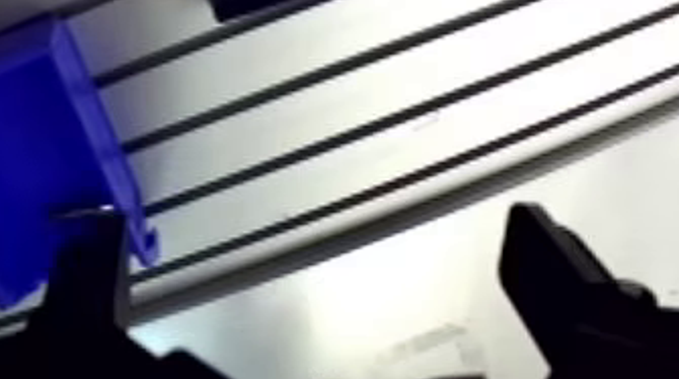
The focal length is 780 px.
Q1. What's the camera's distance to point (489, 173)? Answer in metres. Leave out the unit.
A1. 0.567

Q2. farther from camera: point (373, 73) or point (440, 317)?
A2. point (440, 317)

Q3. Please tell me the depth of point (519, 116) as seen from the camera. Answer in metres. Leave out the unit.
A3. 0.546

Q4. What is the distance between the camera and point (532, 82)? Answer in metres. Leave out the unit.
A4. 0.534

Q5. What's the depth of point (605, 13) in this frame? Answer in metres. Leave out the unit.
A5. 0.519

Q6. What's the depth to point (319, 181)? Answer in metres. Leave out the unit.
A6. 0.535

